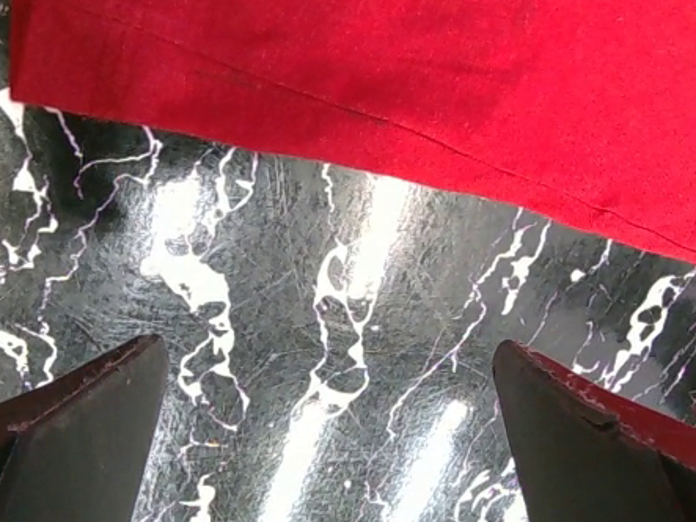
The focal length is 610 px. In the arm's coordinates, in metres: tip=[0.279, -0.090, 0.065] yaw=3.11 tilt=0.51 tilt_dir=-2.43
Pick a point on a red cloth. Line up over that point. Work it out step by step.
Red cloth: at (608, 62)
Spot straight below the gripper: (263, 253)
Gap right in the image ≈ 0.118 m
Gap up in the image ≈ 0.052 m
Image right, in the arm's axes = (cos(yaw), sin(yaw)) = (cos(3.11), sin(3.11)) = (-1.000, 0.032)
Image up, in the arm's axes = (-sin(yaw), cos(yaw)) = (-0.032, -1.000)
Move = gap right × image right + gap up × image up = 0.118 × (-1.000, 0.032) + 0.052 × (-0.032, -1.000) = (-0.120, -0.048) m
Goal = tip + move = (0.279, -0.090) + (-0.120, -0.048) = (0.159, -0.138) m
Length of the move = √((-0.120)² + (-0.048)²) = 0.129 m
Lined up before moving (within 0.02 m)? 0.129 ≥ 0.02, so no
